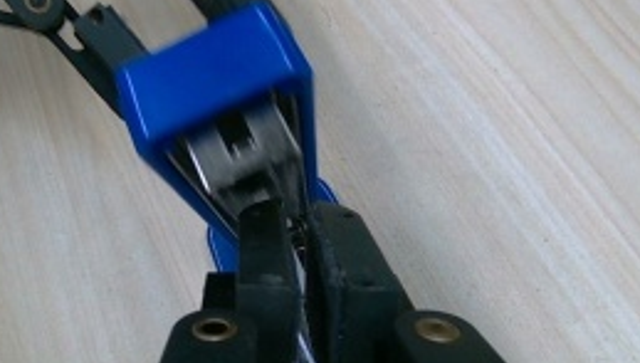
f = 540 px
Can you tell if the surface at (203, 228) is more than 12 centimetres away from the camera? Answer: Yes.
